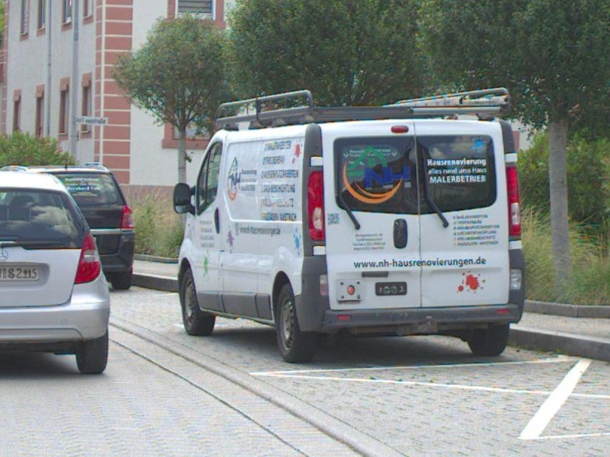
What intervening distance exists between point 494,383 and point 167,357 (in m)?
4.33

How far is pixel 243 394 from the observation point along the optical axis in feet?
62.4

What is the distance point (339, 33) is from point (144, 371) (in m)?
12.8

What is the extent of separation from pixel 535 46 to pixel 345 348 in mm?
7021

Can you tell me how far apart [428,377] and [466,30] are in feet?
27.6

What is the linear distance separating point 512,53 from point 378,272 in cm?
772

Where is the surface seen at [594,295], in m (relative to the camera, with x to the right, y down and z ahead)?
(2.96, 0.68, 26.31)

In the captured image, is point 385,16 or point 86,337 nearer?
point 86,337

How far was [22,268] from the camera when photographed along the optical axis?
19301 millimetres

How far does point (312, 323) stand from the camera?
20.7 m

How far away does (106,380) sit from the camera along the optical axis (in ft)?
65.3

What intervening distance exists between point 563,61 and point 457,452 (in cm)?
1235

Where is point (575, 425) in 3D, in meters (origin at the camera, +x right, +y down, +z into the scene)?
(1.70, 1.23, 16.18)

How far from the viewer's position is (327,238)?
20.2 meters

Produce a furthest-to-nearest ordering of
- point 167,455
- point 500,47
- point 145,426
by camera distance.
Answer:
point 500,47 > point 145,426 > point 167,455

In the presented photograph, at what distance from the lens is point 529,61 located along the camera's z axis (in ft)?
88.2

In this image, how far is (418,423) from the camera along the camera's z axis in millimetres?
16608

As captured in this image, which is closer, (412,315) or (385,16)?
(412,315)

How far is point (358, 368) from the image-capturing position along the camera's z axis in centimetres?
2097

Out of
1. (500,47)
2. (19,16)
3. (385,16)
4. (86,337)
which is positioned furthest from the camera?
(19,16)

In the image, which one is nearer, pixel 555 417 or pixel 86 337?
pixel 555 417

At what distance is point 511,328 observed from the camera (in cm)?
2039

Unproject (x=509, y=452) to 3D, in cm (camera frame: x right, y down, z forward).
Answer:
(118, 129, 1489)
